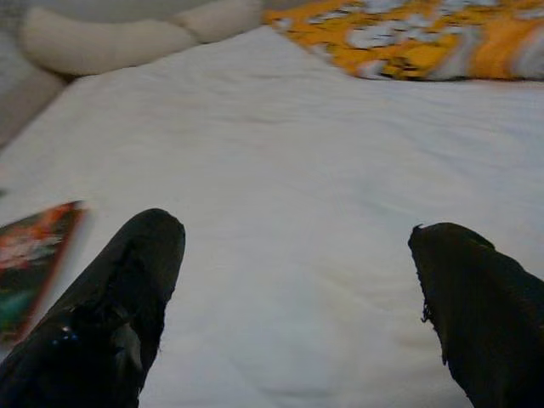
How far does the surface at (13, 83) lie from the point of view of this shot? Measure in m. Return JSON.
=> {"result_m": 0.873}
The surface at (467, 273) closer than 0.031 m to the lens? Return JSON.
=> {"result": false}
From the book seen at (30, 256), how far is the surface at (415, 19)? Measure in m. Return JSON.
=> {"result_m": 0.918}
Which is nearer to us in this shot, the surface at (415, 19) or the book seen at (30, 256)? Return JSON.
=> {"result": "book seen at (30, 256)"}
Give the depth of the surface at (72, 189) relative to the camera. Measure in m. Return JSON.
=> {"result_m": 0.532}
